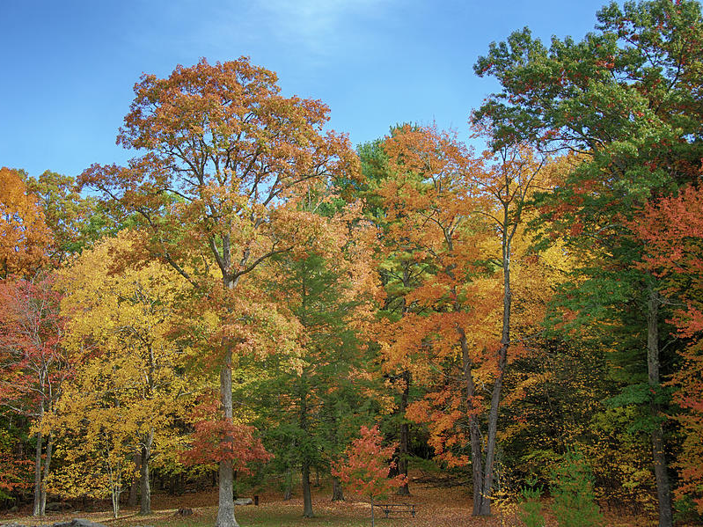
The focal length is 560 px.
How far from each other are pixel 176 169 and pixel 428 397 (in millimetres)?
11588

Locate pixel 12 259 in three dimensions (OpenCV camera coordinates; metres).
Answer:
(-18.89, -0.20, 30.51)

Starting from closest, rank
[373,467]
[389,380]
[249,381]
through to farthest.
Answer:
[373,467] → [249,381] → [389,380]

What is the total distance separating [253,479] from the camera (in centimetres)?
1900

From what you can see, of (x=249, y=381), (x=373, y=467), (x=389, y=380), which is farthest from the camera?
(x=389, y=380)

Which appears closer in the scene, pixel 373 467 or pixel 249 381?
pixel 373 467

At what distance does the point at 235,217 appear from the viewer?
14.4m

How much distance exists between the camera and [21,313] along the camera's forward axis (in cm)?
2186

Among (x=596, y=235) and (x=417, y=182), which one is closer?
(x=596, y=235)

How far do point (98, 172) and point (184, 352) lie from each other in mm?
7526

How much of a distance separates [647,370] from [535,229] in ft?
16.1

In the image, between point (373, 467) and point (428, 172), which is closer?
point (373, 467)

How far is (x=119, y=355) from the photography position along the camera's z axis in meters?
20.9

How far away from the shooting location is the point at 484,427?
73.1 ft

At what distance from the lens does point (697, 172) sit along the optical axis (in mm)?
14417

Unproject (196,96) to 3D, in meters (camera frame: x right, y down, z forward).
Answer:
(-4.21, -4.55, 15.04)

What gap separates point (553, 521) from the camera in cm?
1621

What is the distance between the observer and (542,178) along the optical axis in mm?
18969

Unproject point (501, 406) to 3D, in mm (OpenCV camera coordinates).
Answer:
(5421, 5171, 20422)

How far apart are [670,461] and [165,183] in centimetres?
1613

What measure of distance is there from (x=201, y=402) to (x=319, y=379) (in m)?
5.01

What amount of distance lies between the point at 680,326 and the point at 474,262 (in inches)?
303

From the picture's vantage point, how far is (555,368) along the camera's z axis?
1925 centimetres
